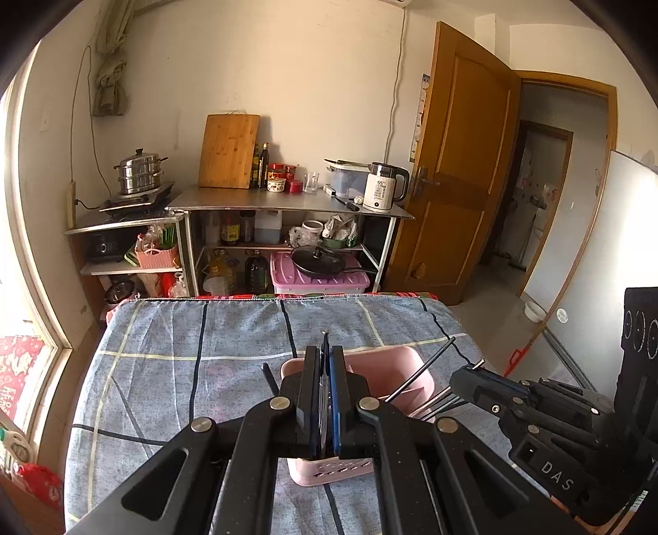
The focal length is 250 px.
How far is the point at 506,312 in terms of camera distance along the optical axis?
1.973 meters

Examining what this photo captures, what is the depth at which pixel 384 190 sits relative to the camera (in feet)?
3.697

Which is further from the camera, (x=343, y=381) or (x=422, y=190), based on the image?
(x=422, y=190)

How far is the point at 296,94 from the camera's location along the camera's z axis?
3.712 feet

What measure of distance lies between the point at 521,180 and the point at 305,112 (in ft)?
10.006

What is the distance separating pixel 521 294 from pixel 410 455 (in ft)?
10.323

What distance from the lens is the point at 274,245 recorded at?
4.797ft

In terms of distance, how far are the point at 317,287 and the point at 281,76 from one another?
1245 mm

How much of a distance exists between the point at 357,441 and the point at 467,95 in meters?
1.662

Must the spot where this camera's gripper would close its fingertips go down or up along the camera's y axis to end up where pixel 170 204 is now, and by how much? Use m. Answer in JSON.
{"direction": "up", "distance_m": 0.416}

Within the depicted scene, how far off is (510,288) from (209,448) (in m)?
3.280

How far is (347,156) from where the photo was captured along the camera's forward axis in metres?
1.413

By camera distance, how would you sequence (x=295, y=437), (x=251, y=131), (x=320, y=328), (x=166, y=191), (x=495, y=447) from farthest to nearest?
(x=251, y=131), (x=166, y=191), (x=320, y=328), (x=495, y=447), (x=295, y=437)

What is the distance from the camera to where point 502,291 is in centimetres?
232.2

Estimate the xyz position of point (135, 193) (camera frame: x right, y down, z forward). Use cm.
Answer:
(-91.9, -45.9, 90.2)

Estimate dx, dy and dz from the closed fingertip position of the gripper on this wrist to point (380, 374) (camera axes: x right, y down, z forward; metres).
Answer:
(0.063, 0.064, 0.145)

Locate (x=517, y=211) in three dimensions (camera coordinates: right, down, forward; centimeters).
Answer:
(262.1, -105.4, 261.9)

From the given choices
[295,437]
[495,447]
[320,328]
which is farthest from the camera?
[320,328]

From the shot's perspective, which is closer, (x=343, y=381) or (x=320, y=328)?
(x=343, y=381)

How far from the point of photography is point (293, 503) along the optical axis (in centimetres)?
21.1

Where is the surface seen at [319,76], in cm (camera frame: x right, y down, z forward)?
(-3.7, -123.2, 108.8)

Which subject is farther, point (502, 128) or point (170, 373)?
point (502, 128)

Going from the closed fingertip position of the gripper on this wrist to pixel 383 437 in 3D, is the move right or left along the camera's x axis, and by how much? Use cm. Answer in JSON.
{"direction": "right", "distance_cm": 1.7}

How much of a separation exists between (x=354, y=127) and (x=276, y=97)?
0.506 m

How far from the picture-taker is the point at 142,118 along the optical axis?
0.931 metres

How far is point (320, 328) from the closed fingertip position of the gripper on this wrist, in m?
0.347

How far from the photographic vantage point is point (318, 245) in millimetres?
1488
